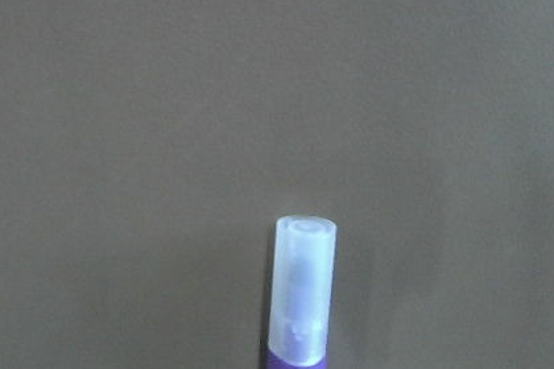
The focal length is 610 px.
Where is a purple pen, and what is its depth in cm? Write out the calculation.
Pixel: (304, 260)
Endpoints: (269, 320), (327, 325)
Size in the image = sqrt((327 - 269)^2 + (325 - 320)^2) = 58 px
True size: about 1.5 cm
Distance from the camera = focal length * true size / size in the image = 610 * 1.5 / 58 = 15.8 cm
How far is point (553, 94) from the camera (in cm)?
16.2
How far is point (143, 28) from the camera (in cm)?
15.6
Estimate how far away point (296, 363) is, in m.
0.156
